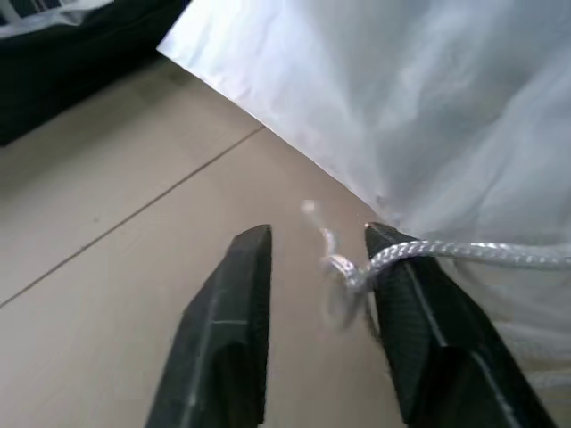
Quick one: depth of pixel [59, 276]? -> 6.3 inches
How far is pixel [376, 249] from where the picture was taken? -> 3.2 inches
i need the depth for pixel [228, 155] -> 7.7 inches
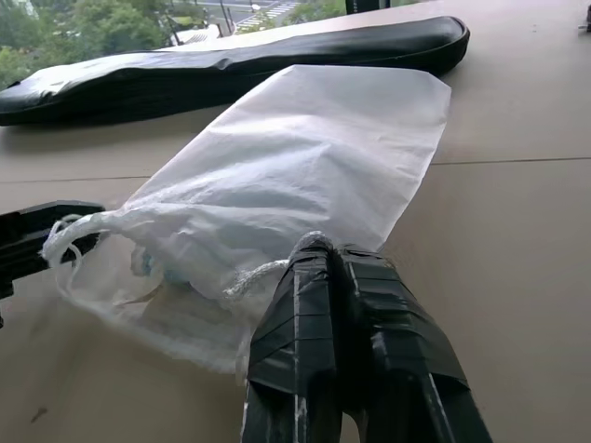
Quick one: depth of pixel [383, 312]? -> 2.5 inches
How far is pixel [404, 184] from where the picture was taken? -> 6.8 inches
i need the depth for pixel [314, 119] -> 8.8 inches
